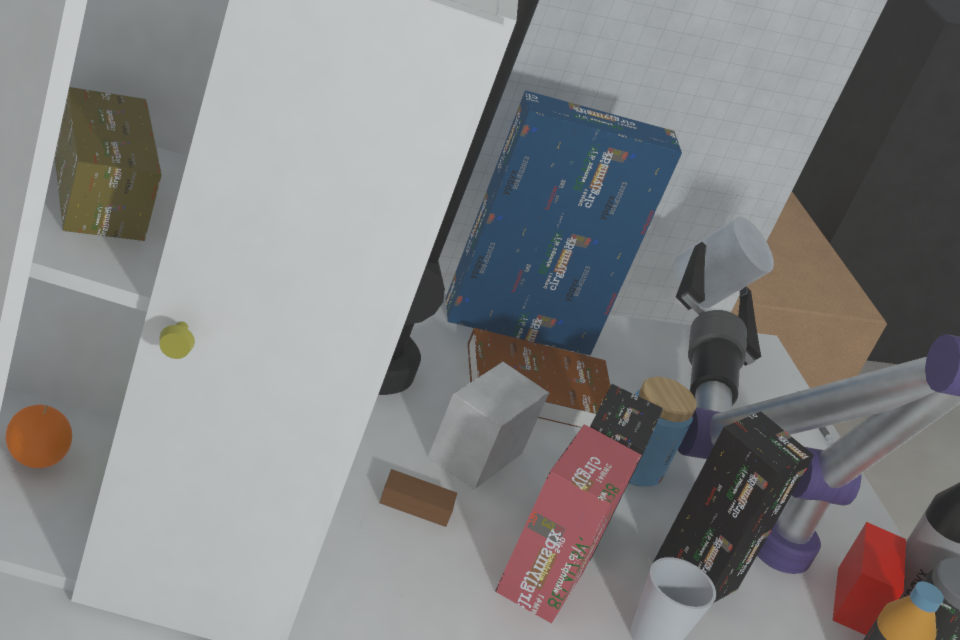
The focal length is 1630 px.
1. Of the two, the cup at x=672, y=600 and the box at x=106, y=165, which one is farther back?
cup
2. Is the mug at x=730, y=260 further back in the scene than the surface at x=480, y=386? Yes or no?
yes
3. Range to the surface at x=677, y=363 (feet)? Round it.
7
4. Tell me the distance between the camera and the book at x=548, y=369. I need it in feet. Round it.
6
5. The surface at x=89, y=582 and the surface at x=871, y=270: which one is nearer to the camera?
surface at x=89, y=582
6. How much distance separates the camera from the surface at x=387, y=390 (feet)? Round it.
6
